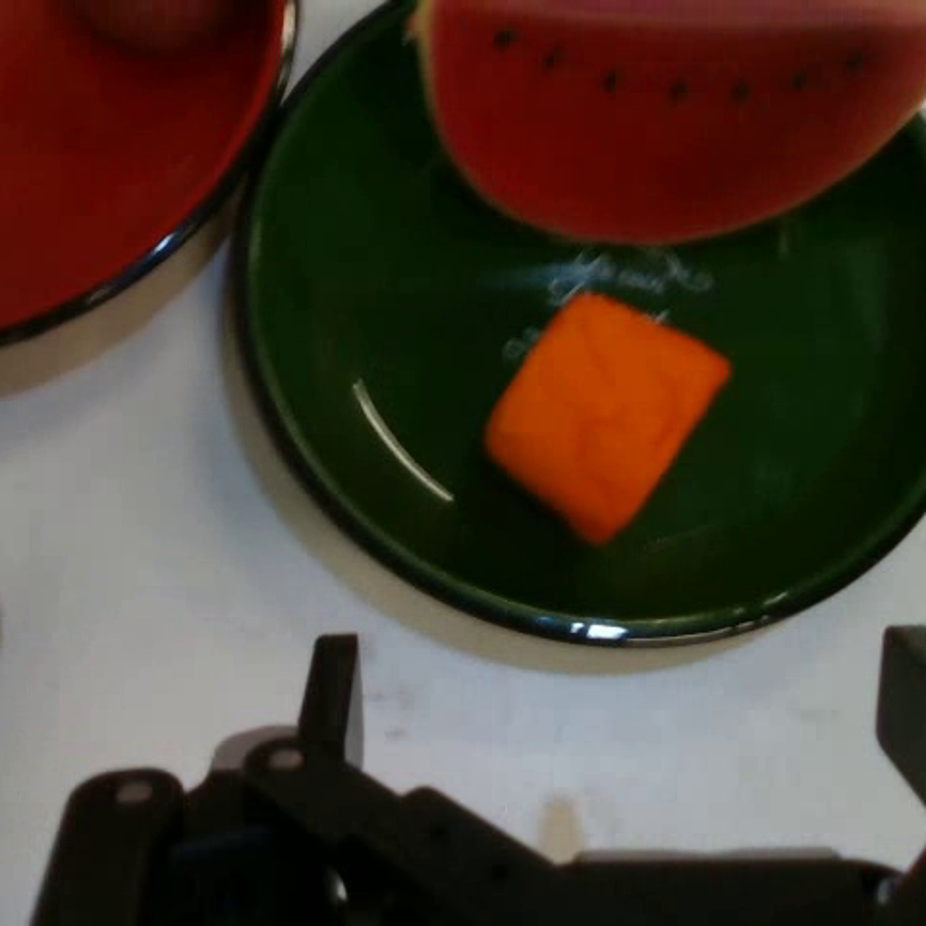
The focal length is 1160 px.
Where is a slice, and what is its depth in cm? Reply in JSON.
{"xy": [606, 120], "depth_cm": 34.0}
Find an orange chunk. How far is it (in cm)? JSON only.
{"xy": [612, 390], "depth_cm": 30.9}
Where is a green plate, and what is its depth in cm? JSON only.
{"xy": [392, 299], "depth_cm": 37.6}
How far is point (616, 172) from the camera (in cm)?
35.5
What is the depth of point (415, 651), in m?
0.342
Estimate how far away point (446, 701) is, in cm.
33.8
